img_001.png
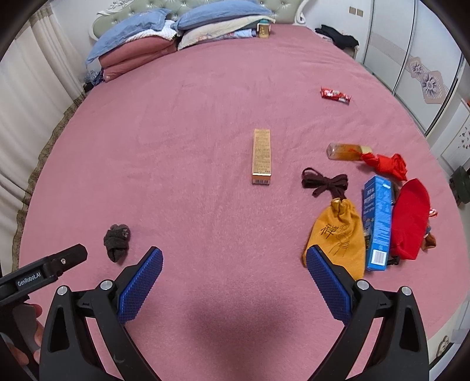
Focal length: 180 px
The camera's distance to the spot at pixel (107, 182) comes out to 16.7 inches.
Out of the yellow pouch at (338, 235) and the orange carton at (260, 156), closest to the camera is the yellow pouch.
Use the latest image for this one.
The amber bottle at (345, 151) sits 13.3 inches from the camera.
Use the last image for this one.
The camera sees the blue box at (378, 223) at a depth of 9.2 inches.
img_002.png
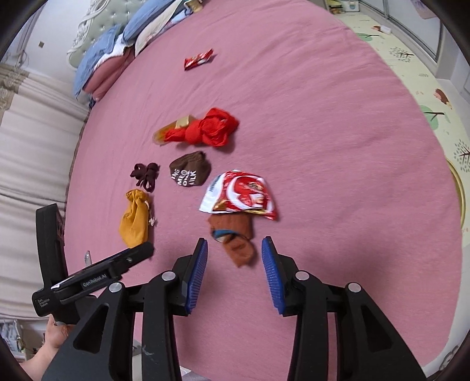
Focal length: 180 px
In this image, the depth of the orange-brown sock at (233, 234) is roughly 8.8 inches.
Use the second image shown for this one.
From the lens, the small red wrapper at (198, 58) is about 15.0 inches away.
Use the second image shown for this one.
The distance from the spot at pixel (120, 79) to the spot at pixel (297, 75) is 52.0 inches.
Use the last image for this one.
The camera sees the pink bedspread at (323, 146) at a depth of 8.6 inches.
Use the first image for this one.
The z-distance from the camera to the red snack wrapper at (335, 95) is 17.2 inches.
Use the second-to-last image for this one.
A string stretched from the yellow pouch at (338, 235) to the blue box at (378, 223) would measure 3.2 inches.
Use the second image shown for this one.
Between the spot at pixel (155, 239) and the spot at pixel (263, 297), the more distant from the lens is the spot at pixel (155, 239).
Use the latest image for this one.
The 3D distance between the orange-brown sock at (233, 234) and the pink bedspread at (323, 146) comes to 6.7 inches.
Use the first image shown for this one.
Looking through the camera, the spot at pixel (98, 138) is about 21.5 inches away.
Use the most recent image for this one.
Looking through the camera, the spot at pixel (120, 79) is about 36.2 inches away.
